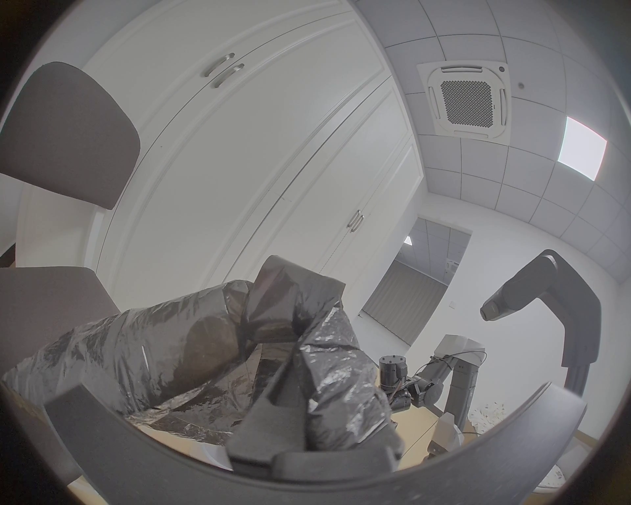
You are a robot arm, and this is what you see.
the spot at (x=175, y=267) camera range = 43.4 centimeters
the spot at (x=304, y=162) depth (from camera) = 55.9 centimeters
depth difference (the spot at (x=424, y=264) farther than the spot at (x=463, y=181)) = 333.9 centimeters
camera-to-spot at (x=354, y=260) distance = 98.7 centimeters
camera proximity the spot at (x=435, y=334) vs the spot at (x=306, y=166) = the spot at (x=306, y=166)
